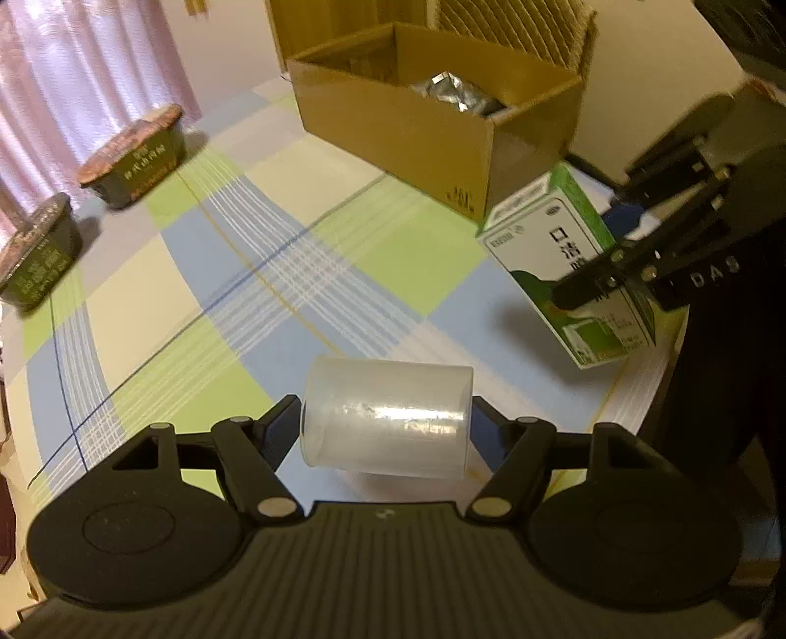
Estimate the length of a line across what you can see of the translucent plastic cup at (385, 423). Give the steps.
Real span ~ 4.9 cm
Endpoints: (381, 474), (390, 360)
Span in the image = sqrt((390 - 381)**2 + (474 - 360)**2) = 114 px
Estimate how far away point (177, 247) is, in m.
0.409
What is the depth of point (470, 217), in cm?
37.9
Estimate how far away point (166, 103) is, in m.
1.129
